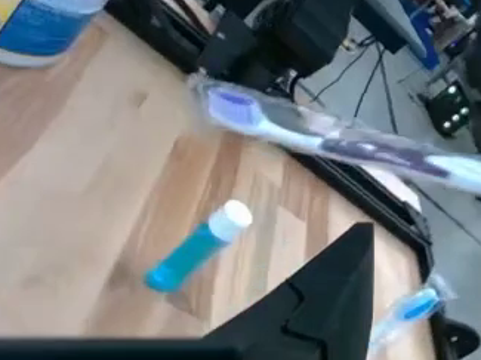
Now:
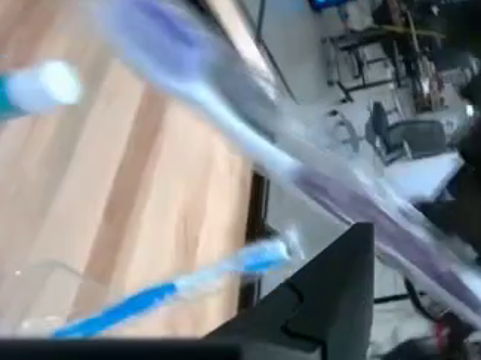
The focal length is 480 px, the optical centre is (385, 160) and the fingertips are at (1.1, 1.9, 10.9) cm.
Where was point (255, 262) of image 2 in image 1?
[412, 310]
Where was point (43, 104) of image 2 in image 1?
[234, 231]
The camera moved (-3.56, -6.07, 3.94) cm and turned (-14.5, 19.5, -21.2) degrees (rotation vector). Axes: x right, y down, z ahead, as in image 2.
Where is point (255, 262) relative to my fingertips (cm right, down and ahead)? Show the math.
Match in image 1: (412, 310)
Lens distortion: small
Without the rotation = (412, 310) rotated by (14.5, -19.5, 21.2) degrees = (215, 159)
Shift in y = 159 - 262 = -103 px
Pixels from centre = 159 - 160 = -1 px
Depth = (focal length * move down - pixels from centre * move ahead) / shift = (480 * (-6.07) - (-1) * 3.94) / (-103) = (-2913.6 - (-3.94)) / (-103) = -2909.66 / (-103) = 28.2 cm
Right of the camera = (x - centre x) * depth / focal length = (255 - 385) * 28.2 / 480 = -7.6 cm
Down from the camera = (y - centre y) * depth / focal length = (262 - 160) * 28.2 / 480 = 6.0 cm
Offset = (right, down, depth) - fingertips = (-7.6, 6.0, 28.2) - (1.1, 1.9, 10.9) = (-8.7, 4.1, 17.3) cm
Between the fingers? no
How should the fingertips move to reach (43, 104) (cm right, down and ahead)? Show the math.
Match in image 1: (234, 231)
Lens distortion: small
Without the rotation = (234, 231) rotated by (14.5, -19.5, 21.2) degrees = (29, 5)
Shift in y = 5 - 104 = -99 px
Pixels from centre = 5 - 160 = -155 px
Depth = (focal length * move down - pixels from centre * move ahead) / shift = (480 * (-6.07) - (-155) * 3.94) / (-99) = (-2913.6 - (-610.7)) / (-99) = -2302.9 / (-99) = 23.3 cm
Right of the camera ~ -16.8 cm
Down from the camera ~ -2.7 cm
Offset = (right, down, depth) - fingertips = (-16.8, -2.7, 23.3) - (1.1, 1.9, 10.9) = (-17.9, -4.6, 12.4) cm
Between the fingers? no
